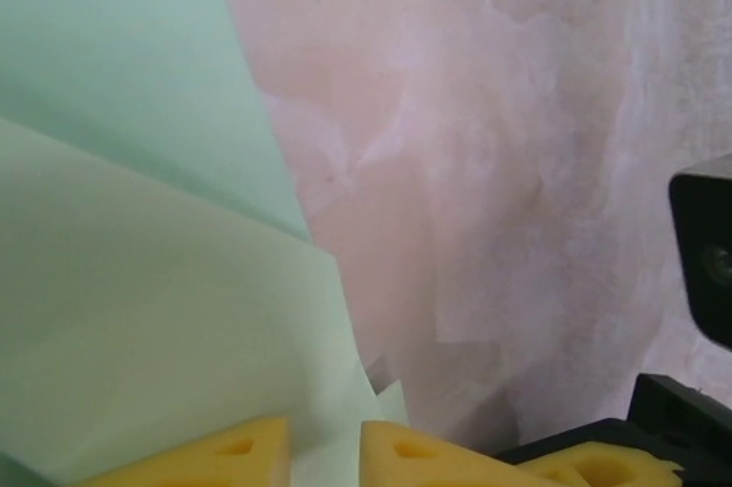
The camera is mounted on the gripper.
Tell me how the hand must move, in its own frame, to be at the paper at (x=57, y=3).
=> left 34 millimetres; up 67 millimetres; forward 7 millimetres
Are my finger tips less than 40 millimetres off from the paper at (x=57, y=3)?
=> no
